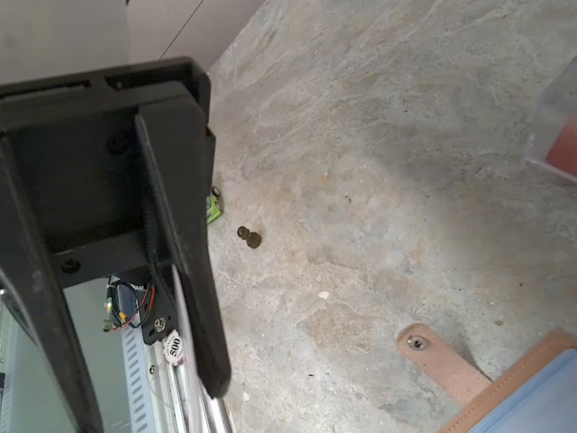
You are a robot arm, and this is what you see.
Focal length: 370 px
**Question:** How far would I have to move to get from pixel x=479, y=27 to pixel x=393, y=147 in a straight line? [inches] Leave out the unit.
**Answer:** 4.1

**Question:** How far apart are pixel x=484, y=409 and pixel x=528, y=4 in real space, point to point? [inches] Leave out the unit.
**Answer:** 11.0

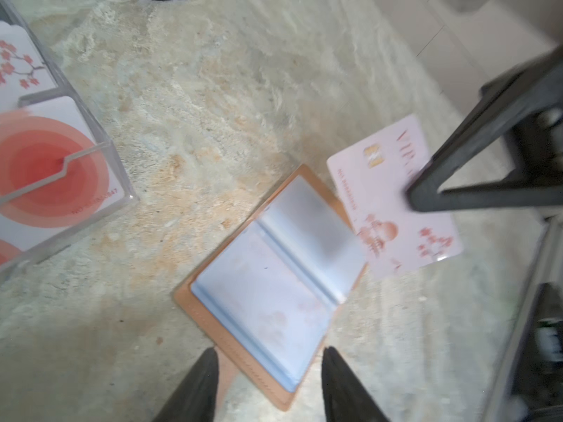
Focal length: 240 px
**Question:** How far would I have to move to get from pixel x=264, y=18 to pixel x=350, y=287 in a straight line? [inches] Leave out the unit.
**Answer:** 12.5

**Question:** How far apart are pixel x=0, y=249 and pixel x=219, y=312 in real space, point to point? [inches] Leave out the unit.
**Answer:** 4.7

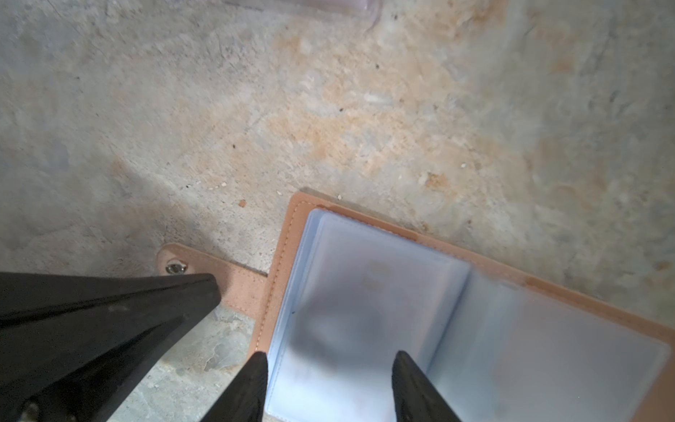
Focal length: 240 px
**Question:** How far would I have to move to get from pixel x=532, y=245 to pixel x=245, y=215 in a straight line? [inches] Leave out the unit.
**Answer:** 5.1

**Question:** How far apart are pixel x=445, y=56 and pixel x=514, y=247 in real space, point to point? [inches] Leave out the unit.
**Answer:** 3.2

